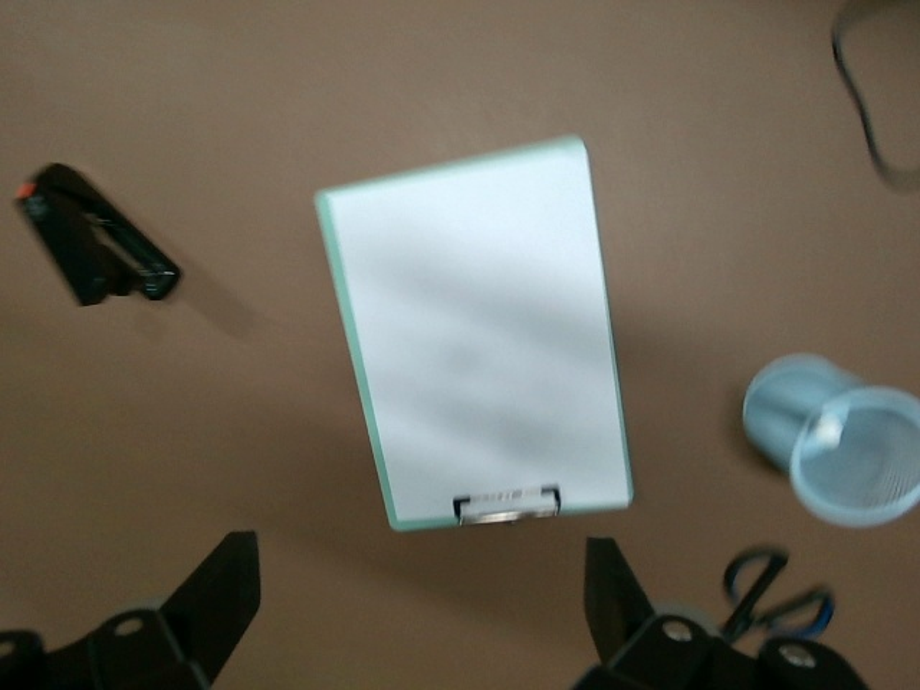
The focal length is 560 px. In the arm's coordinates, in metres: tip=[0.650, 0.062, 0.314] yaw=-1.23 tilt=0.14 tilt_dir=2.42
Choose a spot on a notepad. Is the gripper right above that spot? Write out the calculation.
Notepad: at (467, 269)
Spot straight below the gripper: (491, 350)
Error right in the picture ≈ -0.018 m
Error up in the picture ≈ 0.068 m
Picture right, in the arm's axes = (cos(yaw), sin(yaw)) = (cos(-1.23), sin(-1.23)) = (0.334, -0.942)
Picture up, in the arm's axes = (-sin(yaw), cos(yaw)) = (0.942, 0.334)
Move = error right · picture right + error up · picture up = -0.018 · (0.334, -0.942) + 0.068 · (0.942, 0.334) = (0.058, 0.040) m
Goal = tip + move = (0.650, 0.062) + (0.058, 0.040) = (0.708, 0.102) m
Distance to move = √(0.058² + 0.040²) = 0.070 m
Lined up (within 0.02 m)? 0.070 ≥ 0.02, so no
